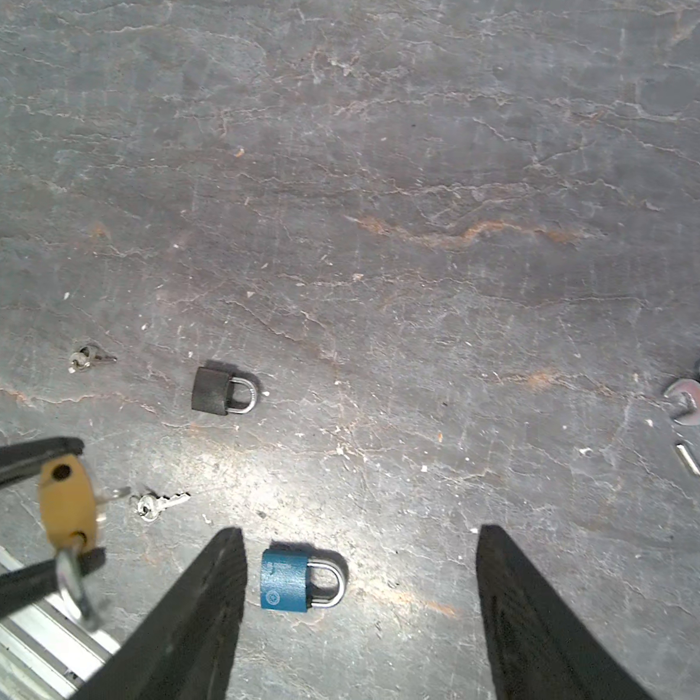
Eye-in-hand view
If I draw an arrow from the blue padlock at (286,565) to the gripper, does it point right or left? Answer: Right
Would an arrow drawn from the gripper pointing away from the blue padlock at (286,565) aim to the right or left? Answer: Right
